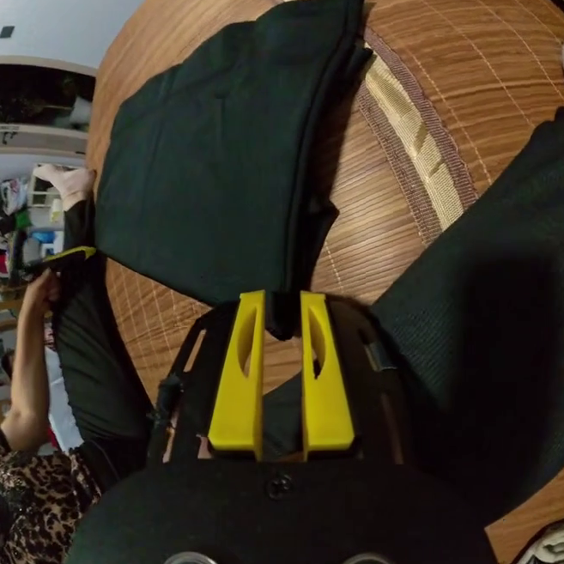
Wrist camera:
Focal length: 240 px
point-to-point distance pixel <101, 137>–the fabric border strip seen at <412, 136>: 101 cm
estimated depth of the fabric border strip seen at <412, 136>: 18 cm
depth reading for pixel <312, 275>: 26 cm
